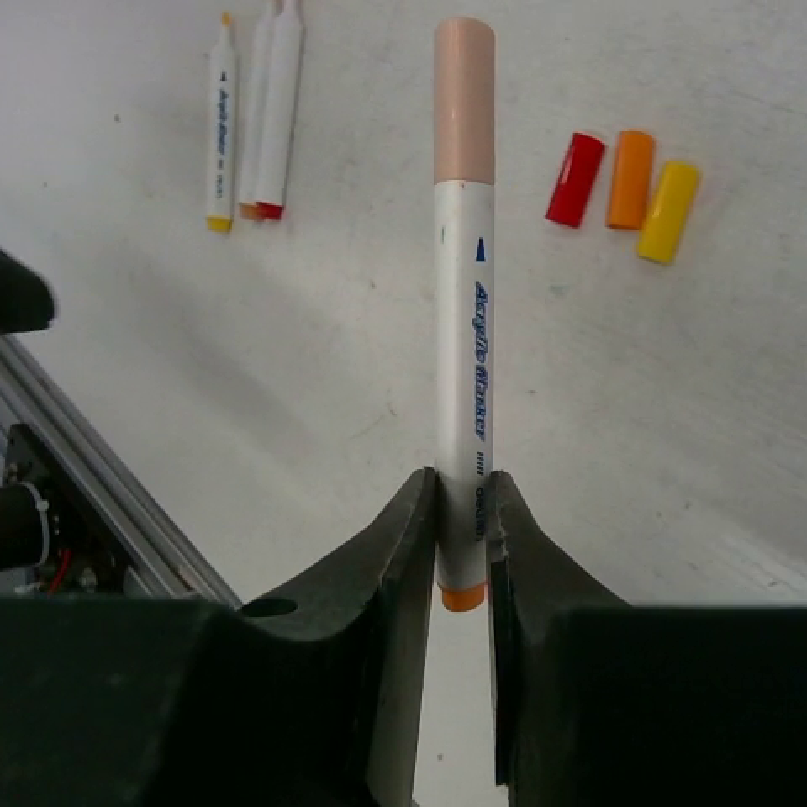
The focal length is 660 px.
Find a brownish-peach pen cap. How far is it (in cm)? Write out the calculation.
Location: (463, 41)
Edge pixels: (434, 100), (493, 100)
Span in pixels = 493 - 434 = 59 px
Real span ≈ 1.2 cm
Distance from the camera = focal length * real span / span in pixels = 660 * 1.2 / 59 = 13.4 cm
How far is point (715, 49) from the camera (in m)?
0.204
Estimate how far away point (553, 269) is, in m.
0.243
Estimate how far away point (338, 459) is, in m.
0.319
